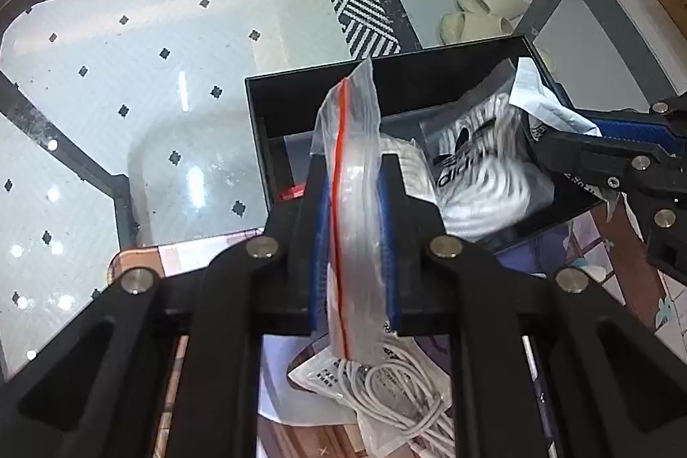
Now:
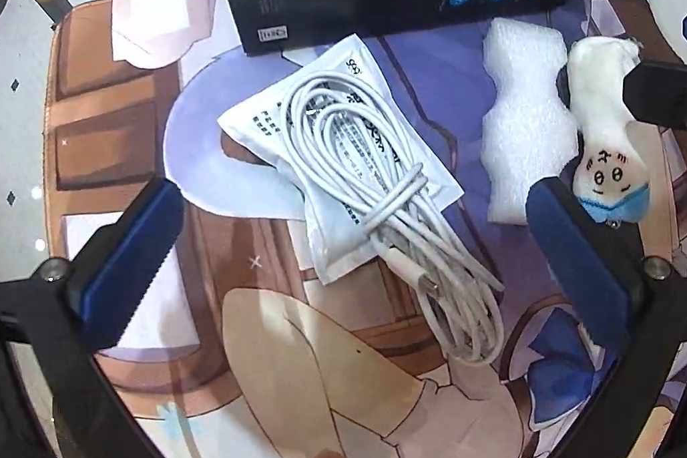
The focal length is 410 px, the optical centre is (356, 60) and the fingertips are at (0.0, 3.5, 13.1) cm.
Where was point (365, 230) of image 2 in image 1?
[404, 440]
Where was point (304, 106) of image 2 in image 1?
[358, 368]
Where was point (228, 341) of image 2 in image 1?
out of view
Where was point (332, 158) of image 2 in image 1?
[378, 398]
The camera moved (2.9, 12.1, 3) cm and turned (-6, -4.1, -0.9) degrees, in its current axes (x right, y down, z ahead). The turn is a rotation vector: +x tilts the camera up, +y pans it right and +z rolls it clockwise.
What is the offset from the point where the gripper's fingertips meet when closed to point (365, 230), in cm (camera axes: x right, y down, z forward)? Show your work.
Match in image 1: (404, 440)
Lens distortion: too large to triangulate
Depth by eye ≈ 12.7 cm
Right of the camera ≈ 0.3 cm
Down from the camera ≈ 5.6 cm
From the fingertips = (right, down, depth) − fingertips = (0.3, 5.6, 12.7) − (0.0, 3.5, 13.1) = (0.3, 2.1, -0.4) cm
Between the fingers? no
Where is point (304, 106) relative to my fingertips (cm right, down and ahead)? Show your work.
Match in image 1: (358, 368)
Lens distortion: too large to triangulate
Depth by eye ≈ 14.9 cm
Right of the camera = (x − centre x) × depth / focal length = (304 − 356) × 14.9 / 410 = -1.9 cm
Down from the camera = (y − centre y) × depth / focal length = (106 − 60) × 14.9 / 410 = 1.7 cm
From the fingertips = (right, down, depth) − fingertips = (-1.9, 1.7, 14.9) − (0.0, 3.5, 13.1) = (-1.9, -1.8, 1.8) cm
Between the fingers? no
